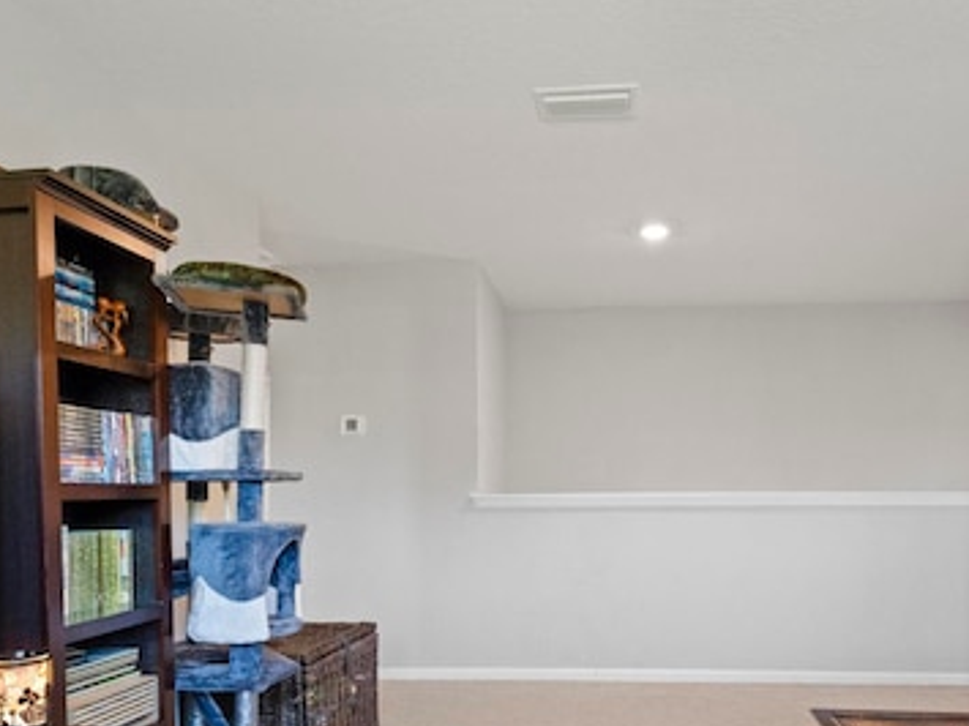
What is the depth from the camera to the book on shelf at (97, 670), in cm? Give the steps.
Edge pixels: (64, 672), (139, 667)
Physical size across the line of sight ~ 18.6 cm
Size in pixels = sqrt((139 - 64)**2 + (672 - 667)**2) = 75 px
Focal length ~ 760 px
Depth = focal length * physical size / size in pixels = 760 * 18.6 / 75 = 188.5 cm
